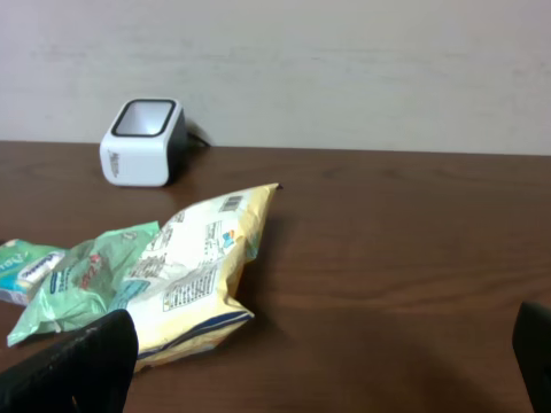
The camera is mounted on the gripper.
the green pouch located at (76, 293) lateral position vs fingertips (centimeters):
left: 18.1
side offset from the fingertips to the small teal pack located at (5, 275) (centimeters):
left: 26.0
the green pouch located at (76, 293) depth estimate (centimeters):
27.7
forward reach from the gripper tips to the small teal pack located at (5, 275) (centimeters):
18.1
